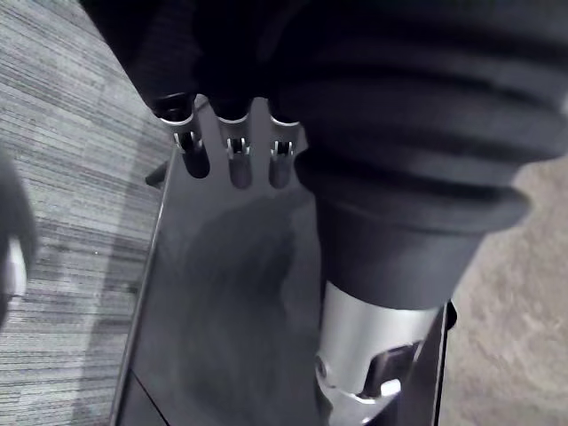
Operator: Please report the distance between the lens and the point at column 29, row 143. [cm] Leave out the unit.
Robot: 48
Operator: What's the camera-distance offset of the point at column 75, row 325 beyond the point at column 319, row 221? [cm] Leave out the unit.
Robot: 46
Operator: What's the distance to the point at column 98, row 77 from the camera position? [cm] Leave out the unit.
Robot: 55
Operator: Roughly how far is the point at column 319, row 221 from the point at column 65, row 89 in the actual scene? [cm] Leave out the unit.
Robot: 68
